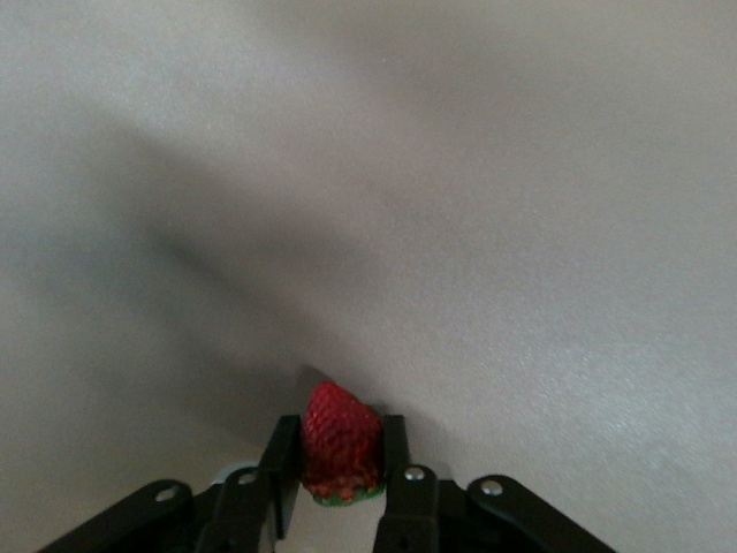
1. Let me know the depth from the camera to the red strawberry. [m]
0.133
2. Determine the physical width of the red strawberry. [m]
0.024
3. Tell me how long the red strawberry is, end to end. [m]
0.034
